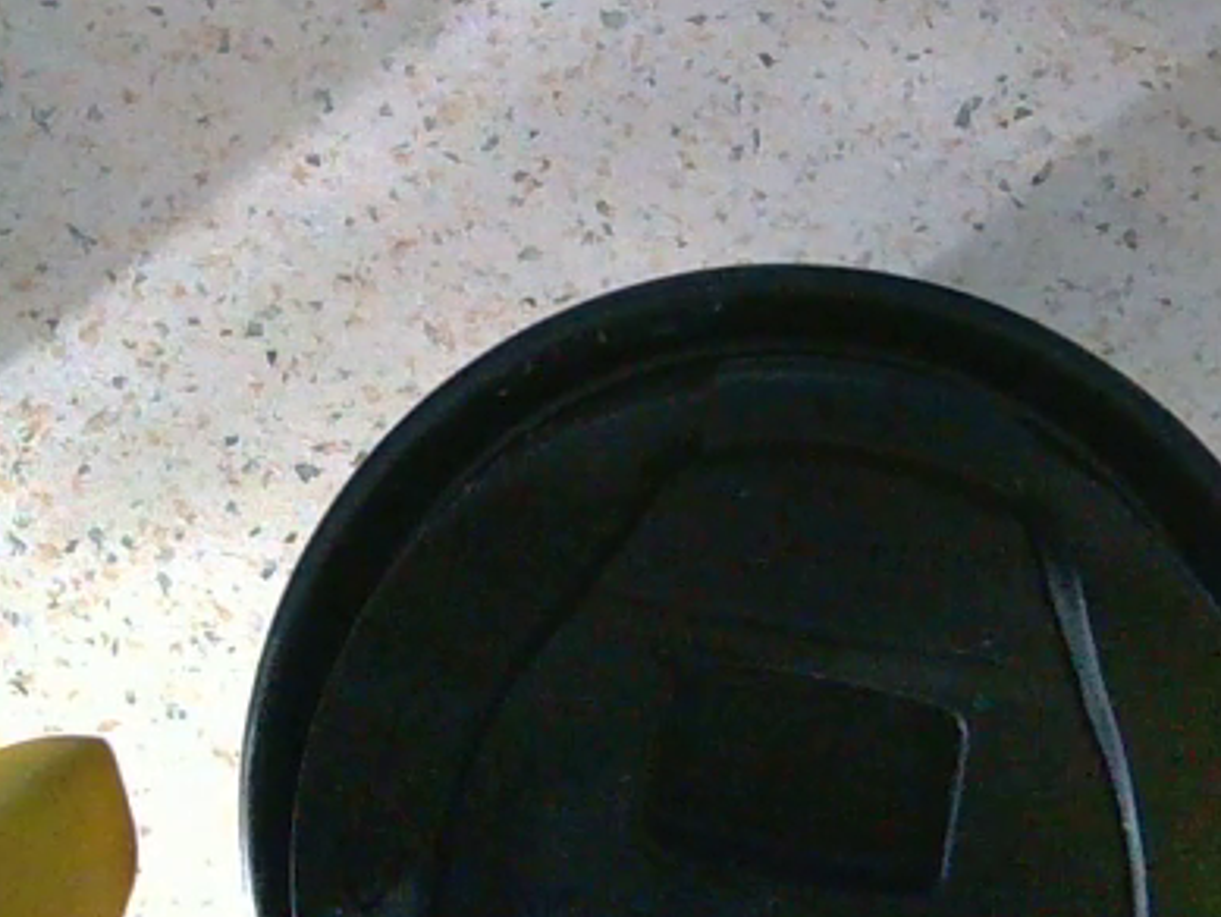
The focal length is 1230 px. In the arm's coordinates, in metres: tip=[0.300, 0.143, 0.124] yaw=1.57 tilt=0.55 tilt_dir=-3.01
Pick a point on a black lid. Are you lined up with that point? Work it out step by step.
Black lid: at (789, 708)
Where the gripper would land: (691, 799)
Offset right in the image ≈ 0.007 m
Offset up in the image ≈ 0.007 m
Image right, in the arm's axes = (cos(yaw), sin(yaw)) = (cos(1.57), sin(1.57)) = (0.001, 1.000)
Image up, in the arm's axes = (-sin(yaw), cos(yaw)) = (-1.000, 0.001)
Move = offset right × image right + offset up × image up = 0.007 × (0.001, 1.000) + 0.007 × (-1.000, 0.001) = (-0.007, 0.007) m
New position = tip + move = (0.300, 0.143) + (-0.007, 0.007) = (0.293, 0.150) m
Distance to move = √((-0.007)² + 0.007²) = 0.010 m
Lined up (within 0.02 m)? 0.010 < 0.02, so yes
